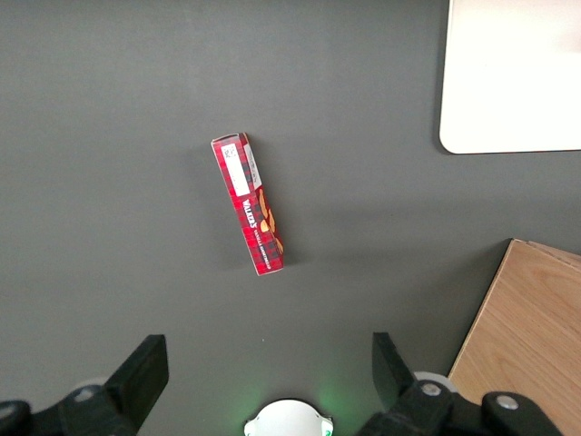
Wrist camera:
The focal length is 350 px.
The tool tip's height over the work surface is 461 mm.
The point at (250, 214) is 94 mm above the work surface.
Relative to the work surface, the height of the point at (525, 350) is 148 mm.
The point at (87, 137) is 0 mm above the work surface.
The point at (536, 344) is 159 mm above the work surface.
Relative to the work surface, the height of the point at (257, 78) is 0 mm.
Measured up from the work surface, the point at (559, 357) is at 198 mm.
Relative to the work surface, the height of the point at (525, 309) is 110 mm.
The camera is 601 mm above the work surface.
